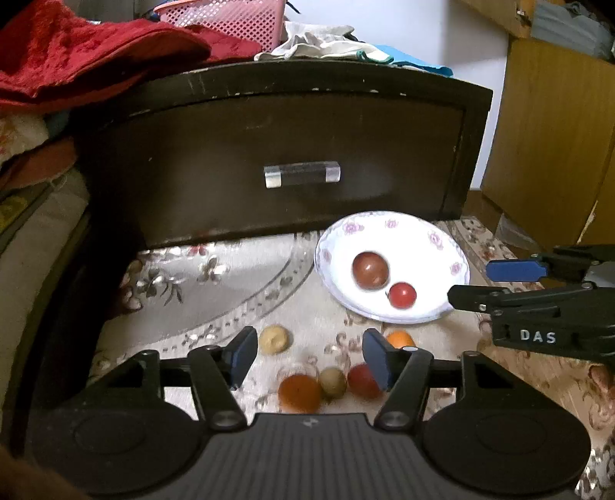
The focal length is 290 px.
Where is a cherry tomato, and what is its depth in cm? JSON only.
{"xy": [402, 294], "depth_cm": 27.6}
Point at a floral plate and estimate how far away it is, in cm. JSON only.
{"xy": [423, 257], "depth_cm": 34.0}
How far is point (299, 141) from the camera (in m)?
0.305
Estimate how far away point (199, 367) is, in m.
0.087
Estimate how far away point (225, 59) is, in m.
0.285
